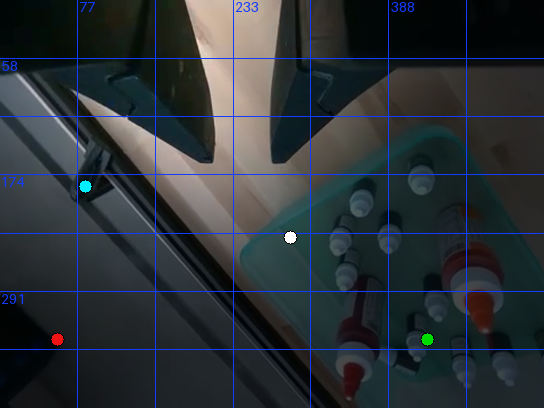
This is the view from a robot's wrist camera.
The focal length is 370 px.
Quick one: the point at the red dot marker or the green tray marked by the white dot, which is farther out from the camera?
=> The point at the red dot marker
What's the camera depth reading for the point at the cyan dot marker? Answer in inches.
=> 14.3 in
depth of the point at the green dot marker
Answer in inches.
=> 12.9 in
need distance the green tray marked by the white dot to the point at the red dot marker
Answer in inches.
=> 96.9 in
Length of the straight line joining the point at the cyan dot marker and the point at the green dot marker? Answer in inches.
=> 13.9 in
